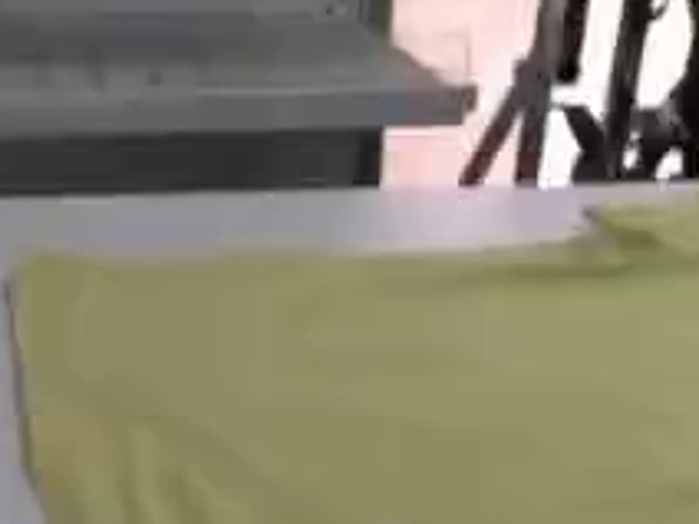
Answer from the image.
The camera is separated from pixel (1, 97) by 100.7 cm.
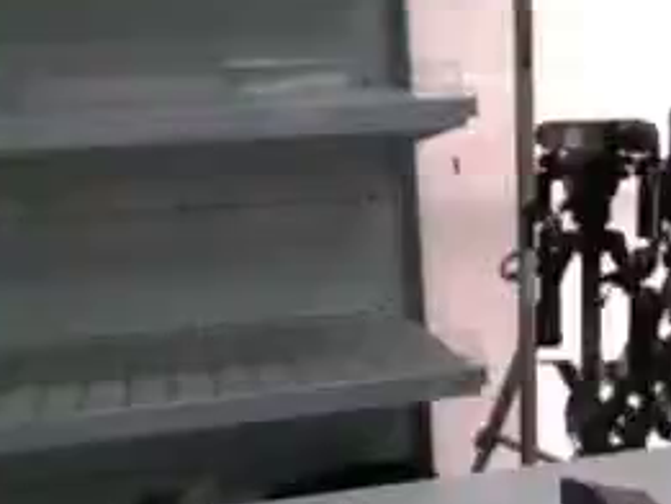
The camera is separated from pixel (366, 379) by 114.1 cm.
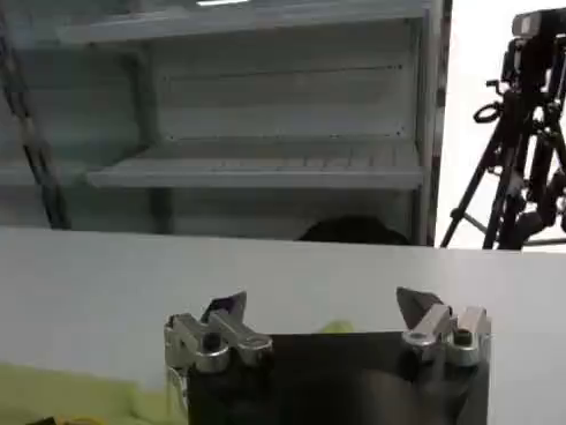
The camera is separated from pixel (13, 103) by 95.5 cm.
